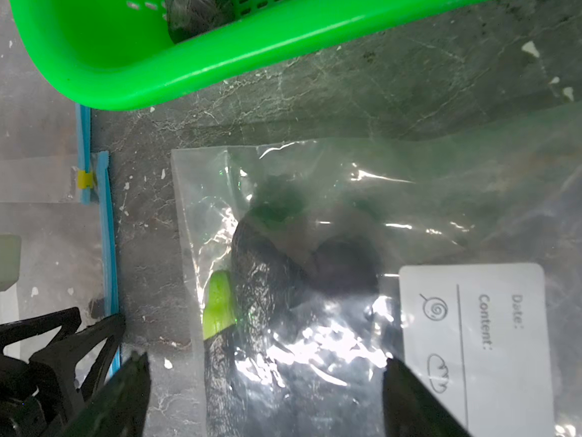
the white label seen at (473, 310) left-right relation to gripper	right
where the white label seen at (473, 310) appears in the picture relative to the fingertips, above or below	above
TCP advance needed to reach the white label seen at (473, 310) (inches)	1.6
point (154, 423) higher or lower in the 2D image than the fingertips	lower
